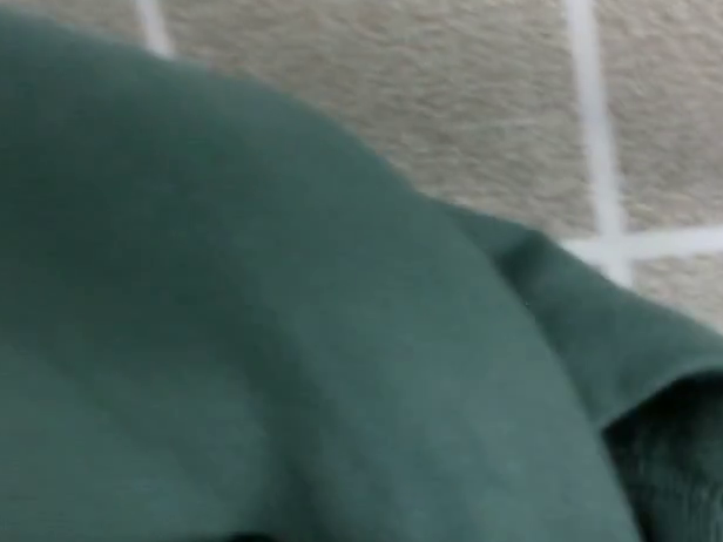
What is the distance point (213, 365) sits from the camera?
0.347 feet

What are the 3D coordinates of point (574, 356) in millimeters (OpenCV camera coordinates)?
(20, 8, 98)

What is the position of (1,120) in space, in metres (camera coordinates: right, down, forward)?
(-0.035, -0.015, 0.110)

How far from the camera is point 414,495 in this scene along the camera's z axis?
0.097 meters

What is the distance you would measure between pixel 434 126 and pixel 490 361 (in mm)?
27

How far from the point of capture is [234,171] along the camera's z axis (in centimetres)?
10.3

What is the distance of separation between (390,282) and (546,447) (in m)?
0.021

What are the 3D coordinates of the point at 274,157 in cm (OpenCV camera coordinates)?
(-0.8, -1.1, 10.3)

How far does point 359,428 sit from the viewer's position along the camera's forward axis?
0.324ft

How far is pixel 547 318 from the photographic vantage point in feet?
0.329

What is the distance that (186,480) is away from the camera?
11.0 centimetres

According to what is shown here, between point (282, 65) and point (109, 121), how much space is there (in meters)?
0.019

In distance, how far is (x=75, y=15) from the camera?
119 millimetres

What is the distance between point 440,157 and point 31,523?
0.190ft

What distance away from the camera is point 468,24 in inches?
4.28

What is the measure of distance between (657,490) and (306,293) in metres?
0.038

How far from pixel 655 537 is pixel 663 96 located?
43 mm

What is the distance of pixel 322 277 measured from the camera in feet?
0.329
